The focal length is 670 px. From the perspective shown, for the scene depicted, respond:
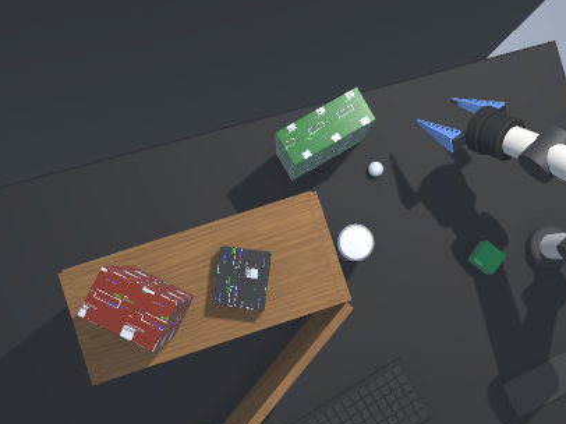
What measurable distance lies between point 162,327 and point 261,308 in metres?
0.184

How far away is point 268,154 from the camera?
1.333m

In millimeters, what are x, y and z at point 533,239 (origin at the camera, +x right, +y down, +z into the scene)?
(487, 53, 1291)

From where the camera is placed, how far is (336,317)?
3.245ft

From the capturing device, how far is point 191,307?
0.989 metres

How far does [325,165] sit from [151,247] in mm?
460

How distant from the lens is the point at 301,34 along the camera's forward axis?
1181 mm

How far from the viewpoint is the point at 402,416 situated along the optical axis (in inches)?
50.39

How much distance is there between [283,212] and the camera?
1.000 metres

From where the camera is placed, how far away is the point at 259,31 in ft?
3.647

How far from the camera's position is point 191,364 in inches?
51.25

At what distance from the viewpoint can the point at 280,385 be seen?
0.981 m

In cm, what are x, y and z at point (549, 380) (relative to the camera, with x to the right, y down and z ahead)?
(52.4, 33.0, 129.5)

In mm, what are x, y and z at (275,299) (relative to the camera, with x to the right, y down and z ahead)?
(-11, 129, 990)
